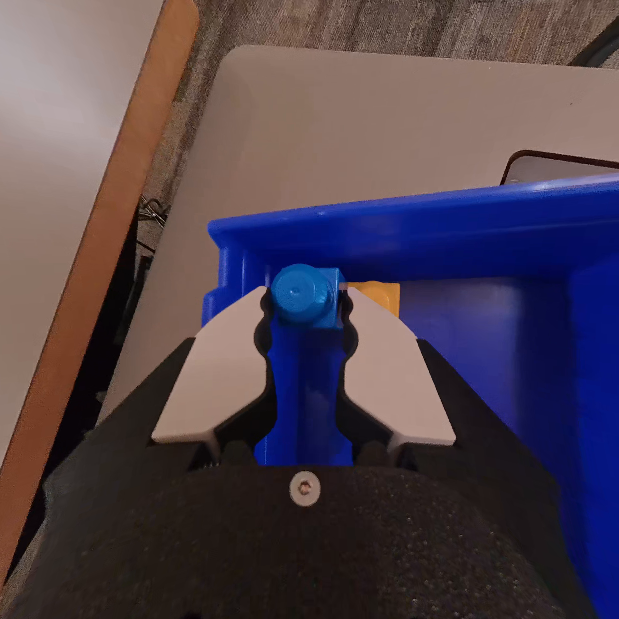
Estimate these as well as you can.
[INFO] the blue one-stud block at (306,299) distance from lens: 11.2cm
[INFO] the blue plastic bin at (435,231)-the matt grey desk at (335,134) closer to camera: the blue plastic bin
[INFO] Euclidean distance the orange block at (385,294) to the blue one-stud block at (306,299): 6.0cm
[INFO] greater camera distance (point (518,381), point (21,337)): point (21,337)
[INFO] camera-to-point (236,34) distance: 112.4cm
[INFO] estimated depth of the orange block at (385,294): 15.2cm
